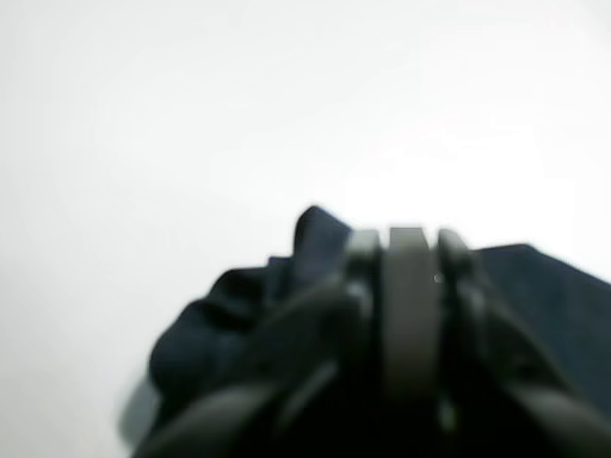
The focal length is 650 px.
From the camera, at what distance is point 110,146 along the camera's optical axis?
0.658ft

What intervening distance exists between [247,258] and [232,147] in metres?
0.04

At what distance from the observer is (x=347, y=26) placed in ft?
0.77

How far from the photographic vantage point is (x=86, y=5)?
228 mm

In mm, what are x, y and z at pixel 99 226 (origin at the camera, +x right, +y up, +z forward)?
(-55, 0, 187)

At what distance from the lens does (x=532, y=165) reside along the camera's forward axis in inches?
8.44

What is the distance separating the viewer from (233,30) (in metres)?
0.23

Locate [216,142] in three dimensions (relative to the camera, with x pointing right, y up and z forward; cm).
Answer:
(-2.5, 2.5, 20.5)

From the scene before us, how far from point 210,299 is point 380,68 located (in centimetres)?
10.5

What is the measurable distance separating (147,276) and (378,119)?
89 mm

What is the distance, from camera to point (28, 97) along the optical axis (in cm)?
20.7

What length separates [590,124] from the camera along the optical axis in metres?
0.23

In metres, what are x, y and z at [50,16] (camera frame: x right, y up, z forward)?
(-0.077, 0.065, 0.223)

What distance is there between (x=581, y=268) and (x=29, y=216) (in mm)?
161

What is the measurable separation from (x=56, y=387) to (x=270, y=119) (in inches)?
3.94

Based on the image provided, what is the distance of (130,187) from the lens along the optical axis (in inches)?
7.64

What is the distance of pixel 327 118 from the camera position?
0.21 metres
